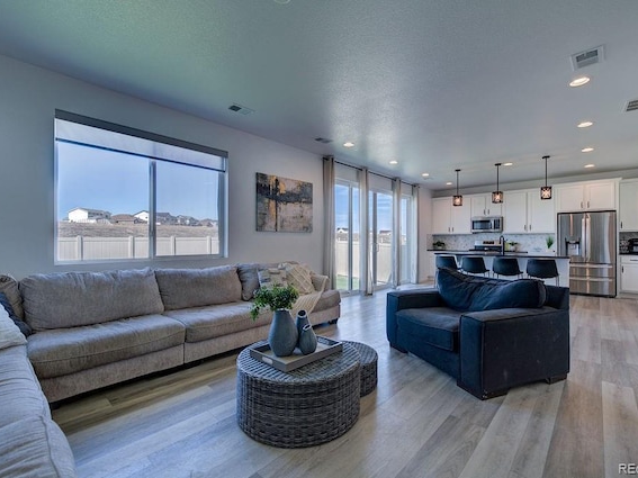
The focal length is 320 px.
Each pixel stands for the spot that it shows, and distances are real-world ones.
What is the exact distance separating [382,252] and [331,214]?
221 centimetres

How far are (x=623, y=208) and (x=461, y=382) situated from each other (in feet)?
21.7

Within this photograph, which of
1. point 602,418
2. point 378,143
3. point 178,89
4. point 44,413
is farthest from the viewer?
point 378,143

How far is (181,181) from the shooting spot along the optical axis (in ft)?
13.4

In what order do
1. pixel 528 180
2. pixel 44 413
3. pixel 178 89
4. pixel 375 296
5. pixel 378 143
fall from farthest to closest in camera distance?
pixel 528 180
pixel 375 296
pixel 378 143
pixel 178 89
pixel 44 413

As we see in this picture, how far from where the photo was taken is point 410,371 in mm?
2832

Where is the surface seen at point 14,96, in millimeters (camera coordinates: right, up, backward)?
(-2657, 1249, -2873)

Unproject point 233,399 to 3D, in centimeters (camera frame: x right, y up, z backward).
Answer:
(-63, -119, -238)

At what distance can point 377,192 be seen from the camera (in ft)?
23.8

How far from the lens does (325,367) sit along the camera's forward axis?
2.03m

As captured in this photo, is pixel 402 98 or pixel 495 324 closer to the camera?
pixel 495 324

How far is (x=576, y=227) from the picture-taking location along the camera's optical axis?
6628 millimetres

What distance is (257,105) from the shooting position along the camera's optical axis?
11.9 ft

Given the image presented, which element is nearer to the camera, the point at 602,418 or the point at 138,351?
the point at 602,418

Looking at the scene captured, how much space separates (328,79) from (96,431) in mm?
3196

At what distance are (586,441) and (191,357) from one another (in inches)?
116

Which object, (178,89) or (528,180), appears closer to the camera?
(178,89)

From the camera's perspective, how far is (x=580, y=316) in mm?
4736

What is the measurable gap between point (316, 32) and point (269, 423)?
2.61 m

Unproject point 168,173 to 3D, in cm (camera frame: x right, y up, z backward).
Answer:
(-184, 80, -396)

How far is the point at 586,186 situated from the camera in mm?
6552

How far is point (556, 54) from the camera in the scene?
96.9 inches

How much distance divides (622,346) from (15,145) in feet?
20.8
